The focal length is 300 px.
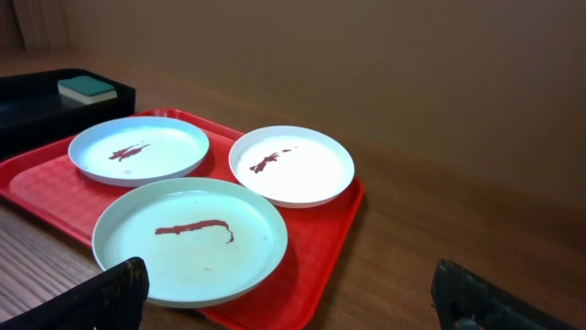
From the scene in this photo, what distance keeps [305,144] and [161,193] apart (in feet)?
0.804

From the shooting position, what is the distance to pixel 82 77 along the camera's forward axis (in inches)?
22.60

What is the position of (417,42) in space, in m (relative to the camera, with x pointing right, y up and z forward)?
(0.220, 0.209, 0.508)

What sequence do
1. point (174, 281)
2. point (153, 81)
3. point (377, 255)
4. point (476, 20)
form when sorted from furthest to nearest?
point (153, 81) → point (476, 20) → point (377, 255) → point (174, 281)

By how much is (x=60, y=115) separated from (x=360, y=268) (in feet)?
1.548

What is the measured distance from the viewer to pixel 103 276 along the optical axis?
7.6 centimetres

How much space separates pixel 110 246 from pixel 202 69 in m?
0.541

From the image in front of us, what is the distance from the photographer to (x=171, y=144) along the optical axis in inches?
18.63

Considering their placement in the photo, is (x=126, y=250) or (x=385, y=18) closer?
(x=126, y=250)

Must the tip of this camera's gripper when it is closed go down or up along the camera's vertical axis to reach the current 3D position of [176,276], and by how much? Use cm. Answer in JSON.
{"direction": "down", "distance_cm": 6.6}

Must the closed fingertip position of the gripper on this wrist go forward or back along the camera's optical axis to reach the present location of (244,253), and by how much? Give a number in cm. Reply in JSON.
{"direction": "forward", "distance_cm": 21.0}

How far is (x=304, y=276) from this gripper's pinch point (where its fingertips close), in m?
0.227

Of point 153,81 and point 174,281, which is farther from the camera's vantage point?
point 153,81

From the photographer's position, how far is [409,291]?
1.024 feet

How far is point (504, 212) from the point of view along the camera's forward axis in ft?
1.544

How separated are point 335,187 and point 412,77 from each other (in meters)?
0.270

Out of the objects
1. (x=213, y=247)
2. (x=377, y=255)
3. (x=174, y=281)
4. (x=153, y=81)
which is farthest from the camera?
(x=153, y=81)

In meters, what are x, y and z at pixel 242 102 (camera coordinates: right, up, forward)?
(-0.111, 0.143, 0.691)

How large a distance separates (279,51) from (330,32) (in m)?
0.116

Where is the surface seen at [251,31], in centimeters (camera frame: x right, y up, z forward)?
(-8.2, 28.0, 62.6)

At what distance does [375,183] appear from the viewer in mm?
482

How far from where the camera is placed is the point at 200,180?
1.241ft

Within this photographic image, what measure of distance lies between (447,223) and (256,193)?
0.905ft

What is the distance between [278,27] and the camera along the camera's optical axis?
1.959ft

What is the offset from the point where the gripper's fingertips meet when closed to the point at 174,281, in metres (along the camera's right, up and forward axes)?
(-0.102, -0.069, 0.166)

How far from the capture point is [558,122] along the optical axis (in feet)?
1.556

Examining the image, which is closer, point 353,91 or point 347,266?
point 347,266
